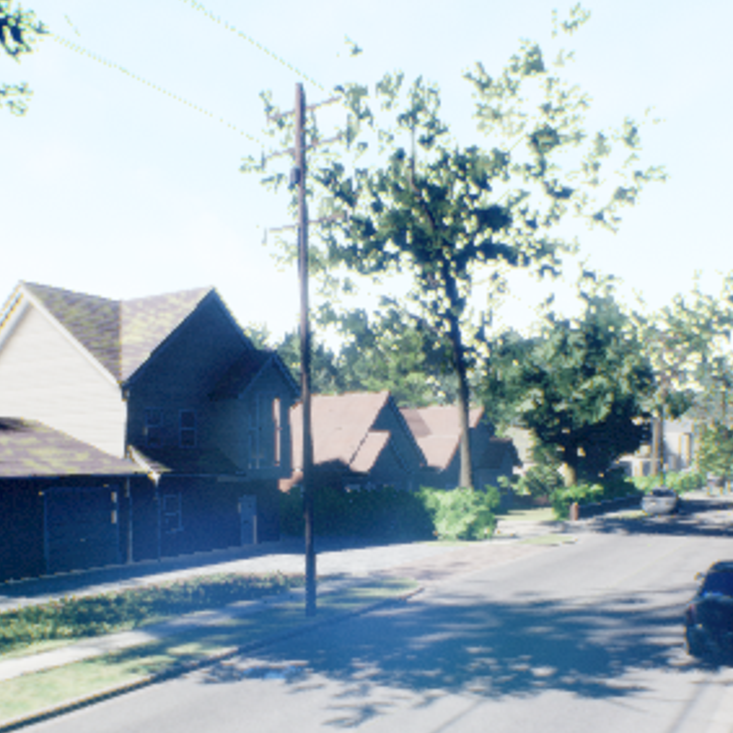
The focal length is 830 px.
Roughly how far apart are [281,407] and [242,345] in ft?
10.9

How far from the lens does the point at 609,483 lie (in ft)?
191

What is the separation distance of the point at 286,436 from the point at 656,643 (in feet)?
82.3

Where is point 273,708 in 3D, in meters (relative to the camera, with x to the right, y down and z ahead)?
(-1.40, 5.12, 11.60)

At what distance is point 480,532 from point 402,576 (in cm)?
1228

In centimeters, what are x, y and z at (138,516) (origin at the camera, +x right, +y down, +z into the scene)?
(-894, 603, 3150)

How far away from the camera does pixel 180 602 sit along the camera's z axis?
21076 millimetres

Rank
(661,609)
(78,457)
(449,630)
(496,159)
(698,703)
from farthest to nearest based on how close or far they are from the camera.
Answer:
(496,159) > (78,457) > (661,609) > (449,630) > (698,703)

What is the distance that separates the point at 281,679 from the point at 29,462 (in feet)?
56.8

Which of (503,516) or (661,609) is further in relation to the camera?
(503,516)

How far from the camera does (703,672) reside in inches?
532

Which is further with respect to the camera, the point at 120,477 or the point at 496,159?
the point at 496,159

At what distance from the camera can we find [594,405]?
54.9 m

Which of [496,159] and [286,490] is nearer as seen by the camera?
[496,159]

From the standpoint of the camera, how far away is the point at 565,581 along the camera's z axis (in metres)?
24.0

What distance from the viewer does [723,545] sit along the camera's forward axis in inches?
1325

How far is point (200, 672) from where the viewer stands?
45.5 ft

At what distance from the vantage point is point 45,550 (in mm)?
27507

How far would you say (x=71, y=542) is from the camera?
28.6m

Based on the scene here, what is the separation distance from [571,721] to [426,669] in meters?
3.46

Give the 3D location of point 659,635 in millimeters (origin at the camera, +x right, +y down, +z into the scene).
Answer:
(5942, 5564, 16405)

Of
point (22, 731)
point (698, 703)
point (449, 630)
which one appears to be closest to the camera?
point (22, 731)

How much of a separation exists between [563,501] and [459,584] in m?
26.7
